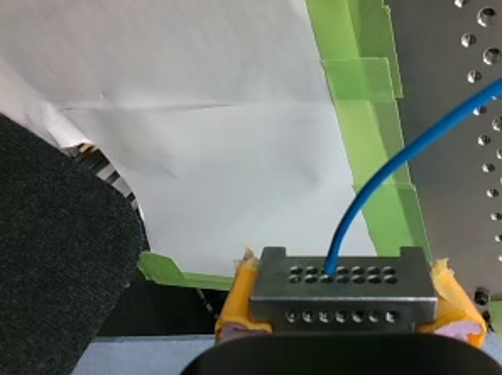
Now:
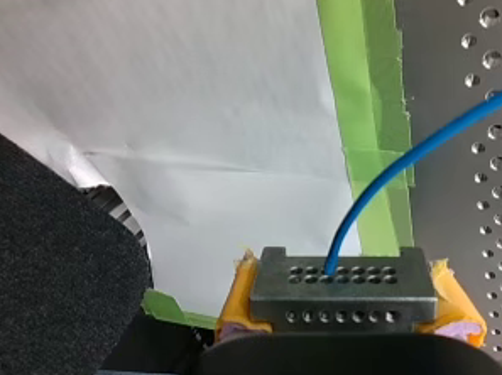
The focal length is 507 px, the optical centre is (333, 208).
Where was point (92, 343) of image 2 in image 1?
[88, 307]
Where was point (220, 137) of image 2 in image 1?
[193, 69]
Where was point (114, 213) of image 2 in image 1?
[101, 175]
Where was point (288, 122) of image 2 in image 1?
[260, 39]
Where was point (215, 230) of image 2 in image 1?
[203, 179]
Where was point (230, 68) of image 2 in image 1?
out of view
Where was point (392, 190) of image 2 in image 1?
[380, 105]
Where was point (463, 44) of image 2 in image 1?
out of view
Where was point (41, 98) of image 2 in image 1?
[8, 51]
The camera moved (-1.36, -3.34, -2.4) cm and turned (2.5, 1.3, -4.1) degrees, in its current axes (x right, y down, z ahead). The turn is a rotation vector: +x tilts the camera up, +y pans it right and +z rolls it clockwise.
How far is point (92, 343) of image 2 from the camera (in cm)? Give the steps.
Same point in image 1: (88, 307)
Lens distortion: small
Corrected for the turn = (88, 307) rotated by (-2.5, -1.3, 4.1) degrees = (64, 313)
Disparity in y = 313 - 343 = -30 px
Pixels from centre = 313 - 208 = 105 px
Depth = (focal length * move down - pixels from centre * move ahead) / disparity = (507 * (-3.34) - 105 * (-2.4)) / (-30) = (-1693.38 - (-252)) / (-30) = -1441.38 / (-30) = 48.0 cm
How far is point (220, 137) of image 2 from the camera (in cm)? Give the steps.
Same point in image 1: (193, 69)
Lens distortion: small
Corrected for the turn = (193, 69) rotated by (-2.5, -1.3, 4.1) degrees = (192, 82)
Disparity in y = 82 - 137 = -55 px
Pixels from centre = 82 - 208 = -126 px
Depth = (focal length * move down - pixels from centre * move ahead) / disparity = (507 * (-3.34) - (-126) * (-2.4)) / (-55) = (-1693.38 - 302.4) / (-55) = -1995.78 / (-55) = 36.3 cm
